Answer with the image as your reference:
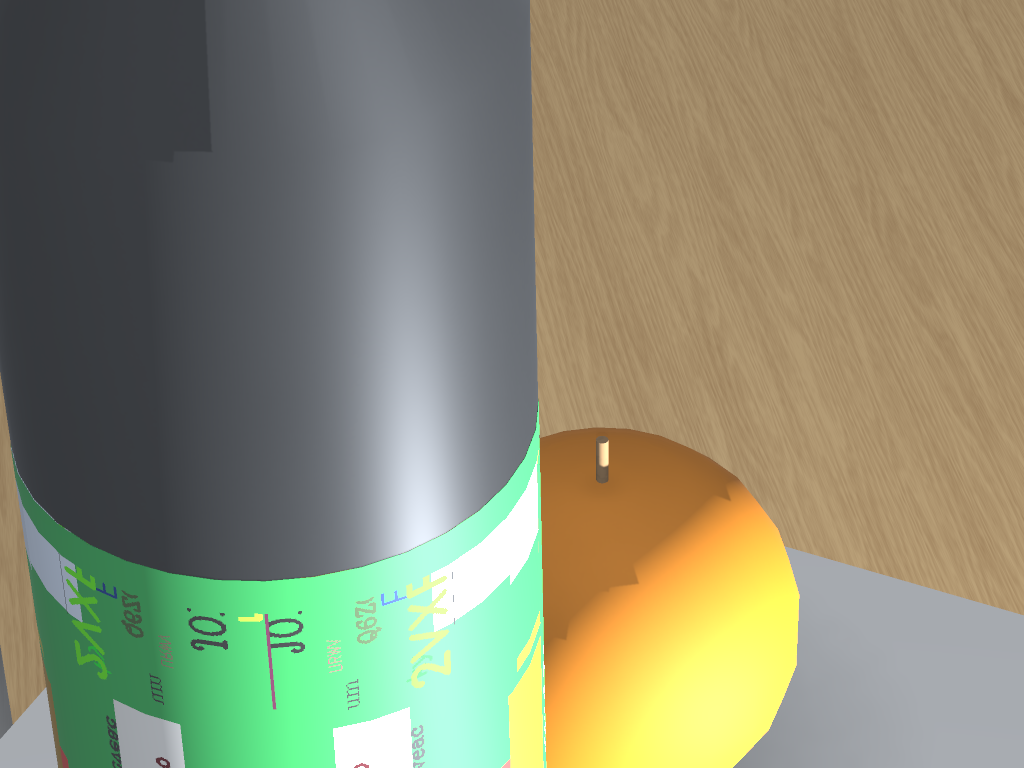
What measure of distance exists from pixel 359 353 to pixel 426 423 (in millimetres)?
21

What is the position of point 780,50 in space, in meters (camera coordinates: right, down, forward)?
(0.274, -0.340, 3.248)

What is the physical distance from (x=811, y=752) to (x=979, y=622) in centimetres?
5.8

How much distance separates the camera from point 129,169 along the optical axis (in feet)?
1.489

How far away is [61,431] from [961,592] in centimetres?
212.7

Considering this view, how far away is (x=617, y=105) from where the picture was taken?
3.170m

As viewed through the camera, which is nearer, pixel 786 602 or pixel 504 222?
pixel 504 222

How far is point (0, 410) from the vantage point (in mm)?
2793

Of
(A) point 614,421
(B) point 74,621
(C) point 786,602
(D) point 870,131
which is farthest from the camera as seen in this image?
(D) point 870,131

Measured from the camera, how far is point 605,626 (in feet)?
2.051

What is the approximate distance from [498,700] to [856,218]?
2.494 metres

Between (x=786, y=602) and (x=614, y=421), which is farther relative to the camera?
(x=614, y=421)

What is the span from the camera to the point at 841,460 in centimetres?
271.1

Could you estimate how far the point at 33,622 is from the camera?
8.421 feet

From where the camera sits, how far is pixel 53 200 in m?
0.465

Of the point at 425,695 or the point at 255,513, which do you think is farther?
the point at 425,695

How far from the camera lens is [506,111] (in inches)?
18.77

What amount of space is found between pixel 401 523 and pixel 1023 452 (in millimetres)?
2262

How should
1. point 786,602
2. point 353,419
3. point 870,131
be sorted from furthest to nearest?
1. point 870,131
2. point 786,602
3. point 353,419

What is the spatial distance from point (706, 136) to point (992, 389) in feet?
1.561

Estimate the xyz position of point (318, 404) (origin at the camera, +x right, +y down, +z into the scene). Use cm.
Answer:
(-2.9, 0.3, 47.9)

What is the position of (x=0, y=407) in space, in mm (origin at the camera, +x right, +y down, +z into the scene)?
(-449, 21, 2796)

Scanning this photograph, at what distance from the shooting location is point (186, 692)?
1.688ft
